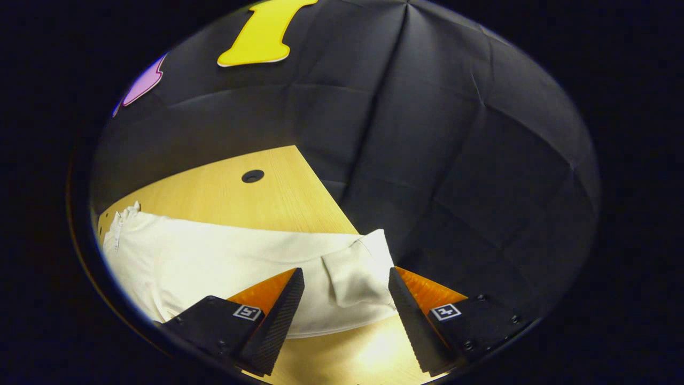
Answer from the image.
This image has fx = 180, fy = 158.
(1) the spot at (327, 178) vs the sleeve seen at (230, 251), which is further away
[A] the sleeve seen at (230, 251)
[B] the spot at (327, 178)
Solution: [B] the spot at (327, 178)
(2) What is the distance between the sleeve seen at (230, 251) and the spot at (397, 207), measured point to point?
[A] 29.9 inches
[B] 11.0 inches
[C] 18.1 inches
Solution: [C] 18.1 inches
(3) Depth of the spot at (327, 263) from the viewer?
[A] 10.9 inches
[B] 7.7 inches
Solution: [B] 7.7 inches
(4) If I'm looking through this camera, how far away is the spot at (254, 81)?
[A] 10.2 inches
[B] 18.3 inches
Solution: [A] 10.2 inches
